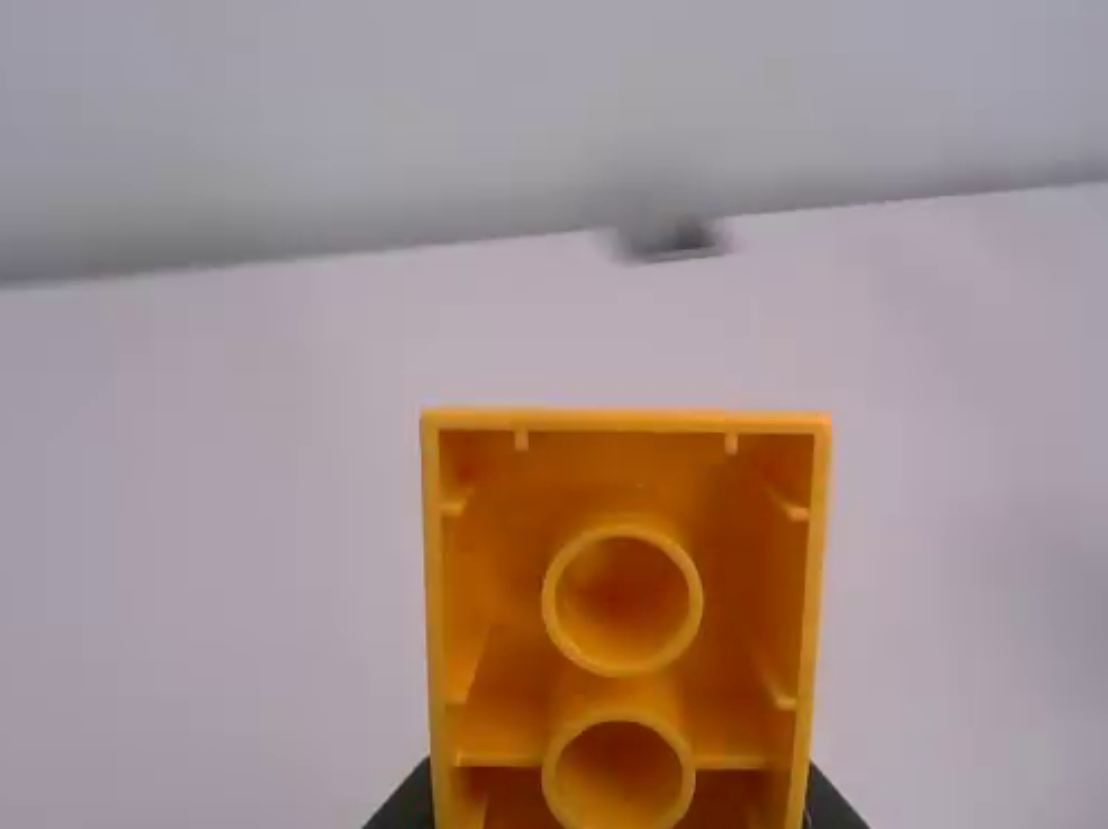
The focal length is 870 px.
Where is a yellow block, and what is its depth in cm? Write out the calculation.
Position in the image: (618, 473)
Edge pixels: (429, 712), (812, 712)
Size in pixels = 812 - 429 = 383 px
Physical size: about 3.4 cm
Depth = focal length * physical size / size in pixels = 870 * 3.4 / 383 = 7.7 cm
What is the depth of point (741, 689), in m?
0.084
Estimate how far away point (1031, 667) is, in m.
0.350
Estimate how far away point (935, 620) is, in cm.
35.3
